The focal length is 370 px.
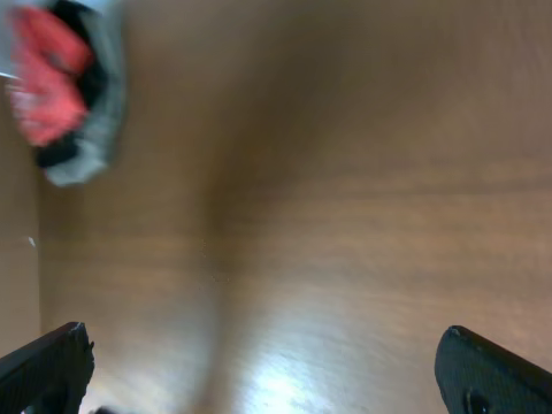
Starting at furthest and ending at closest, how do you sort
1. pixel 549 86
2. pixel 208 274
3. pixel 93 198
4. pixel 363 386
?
pixel 93 198
pixel 208 274
pixel 363 386
pixel 549 86

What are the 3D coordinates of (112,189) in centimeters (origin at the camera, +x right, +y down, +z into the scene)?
(-27.7, -3.0, 62.0)

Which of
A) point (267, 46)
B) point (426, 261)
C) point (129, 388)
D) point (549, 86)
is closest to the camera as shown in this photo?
point (549, 86)

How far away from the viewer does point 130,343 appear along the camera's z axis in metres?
0.595

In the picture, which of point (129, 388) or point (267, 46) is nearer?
point (267, 46)

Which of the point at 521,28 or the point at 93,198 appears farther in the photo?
the point at 93,198

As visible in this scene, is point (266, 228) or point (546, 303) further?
point (266, 228)

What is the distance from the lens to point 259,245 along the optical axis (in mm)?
387

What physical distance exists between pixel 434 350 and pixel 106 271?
0.557 m

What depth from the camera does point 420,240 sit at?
27.6 centimetres

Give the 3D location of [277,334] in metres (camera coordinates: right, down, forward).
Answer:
(0.002, 0.128, 0.376)

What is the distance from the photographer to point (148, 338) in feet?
1.816

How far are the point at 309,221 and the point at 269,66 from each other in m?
0.160

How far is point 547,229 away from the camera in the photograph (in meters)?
0.224

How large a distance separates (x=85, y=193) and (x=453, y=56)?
0.660 m

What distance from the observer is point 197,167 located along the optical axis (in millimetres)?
456

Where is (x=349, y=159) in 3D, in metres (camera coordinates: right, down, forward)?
(0.061, -0.040, 0.313)

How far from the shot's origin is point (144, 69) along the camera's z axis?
535 millimetres

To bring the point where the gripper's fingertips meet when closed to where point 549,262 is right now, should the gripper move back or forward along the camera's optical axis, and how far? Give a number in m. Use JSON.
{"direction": "forward", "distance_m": 0.130}

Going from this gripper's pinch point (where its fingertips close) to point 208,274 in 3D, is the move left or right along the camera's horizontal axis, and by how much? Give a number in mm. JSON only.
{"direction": "left", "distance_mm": 78}

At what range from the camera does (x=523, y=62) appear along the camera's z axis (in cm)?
23.0

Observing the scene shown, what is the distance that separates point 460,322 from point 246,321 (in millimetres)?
221

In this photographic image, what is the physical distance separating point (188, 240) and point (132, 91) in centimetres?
25.9

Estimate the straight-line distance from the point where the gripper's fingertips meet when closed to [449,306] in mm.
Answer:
213

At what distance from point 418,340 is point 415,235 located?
7.9 centimetres

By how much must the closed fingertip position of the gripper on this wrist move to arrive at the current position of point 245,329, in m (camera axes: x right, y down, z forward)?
(-0.030, 0.100, 0.314)

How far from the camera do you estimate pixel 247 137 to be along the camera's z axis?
1.292 feet
